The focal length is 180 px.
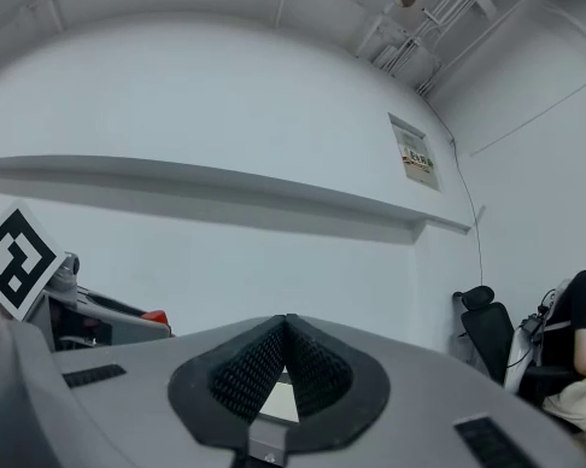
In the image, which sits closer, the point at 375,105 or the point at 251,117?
the point at 251,117

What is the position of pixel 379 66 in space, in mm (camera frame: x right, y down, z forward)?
(880, -1644, 1317)

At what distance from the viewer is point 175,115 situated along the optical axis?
0.569m

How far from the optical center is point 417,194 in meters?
0.945

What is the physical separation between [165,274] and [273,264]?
1.387 feet

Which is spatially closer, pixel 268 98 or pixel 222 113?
pixel 222 113

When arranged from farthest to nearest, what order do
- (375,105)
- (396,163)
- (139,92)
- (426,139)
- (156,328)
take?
(426,139) > (375,105) > (396,163) > (139,92) > (156,328)

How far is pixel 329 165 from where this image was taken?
75.6cm

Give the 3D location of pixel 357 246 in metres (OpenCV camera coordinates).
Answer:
(0.332, 0.066, 0.914)

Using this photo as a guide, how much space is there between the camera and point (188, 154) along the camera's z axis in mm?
558

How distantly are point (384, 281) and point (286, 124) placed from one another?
93.2 cm

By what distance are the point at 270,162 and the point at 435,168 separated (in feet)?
4.347

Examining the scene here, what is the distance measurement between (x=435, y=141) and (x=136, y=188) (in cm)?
212.7

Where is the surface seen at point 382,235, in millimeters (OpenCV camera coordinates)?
(516, 13, 993)

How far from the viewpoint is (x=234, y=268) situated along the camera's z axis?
2.252ft

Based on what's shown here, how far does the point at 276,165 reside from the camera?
665 millimetres

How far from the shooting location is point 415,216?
0.989 meters

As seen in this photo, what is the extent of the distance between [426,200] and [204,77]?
139.3cm

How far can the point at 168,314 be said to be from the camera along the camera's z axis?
56.3cm

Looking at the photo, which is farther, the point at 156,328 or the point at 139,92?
the point at 139,92

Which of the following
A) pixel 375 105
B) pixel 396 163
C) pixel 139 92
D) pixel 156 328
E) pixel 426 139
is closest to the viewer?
pixel 156 328

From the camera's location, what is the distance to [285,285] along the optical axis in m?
0.743

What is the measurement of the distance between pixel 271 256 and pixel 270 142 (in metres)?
0.466
